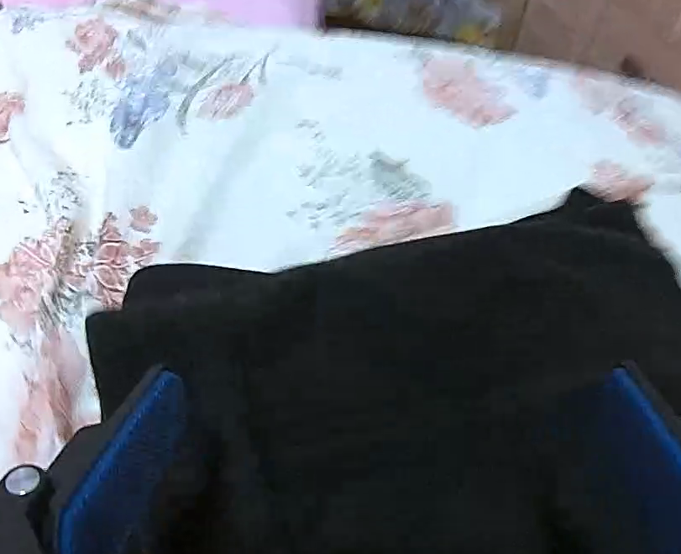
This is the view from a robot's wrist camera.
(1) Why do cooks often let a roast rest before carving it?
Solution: Resting helps the meat hold on to its juices when it is cut.
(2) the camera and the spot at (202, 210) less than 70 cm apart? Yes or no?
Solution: yes
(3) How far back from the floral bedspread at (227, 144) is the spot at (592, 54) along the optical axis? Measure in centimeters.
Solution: 68.5 cm
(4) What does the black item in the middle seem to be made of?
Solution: Soft fabric
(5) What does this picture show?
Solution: A dark item lies on a pale sheet printed with flowers, with a gripper's blue-padded fingers at the lower edges of the view.
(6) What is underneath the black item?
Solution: The black item is on top of a white floral sheet.
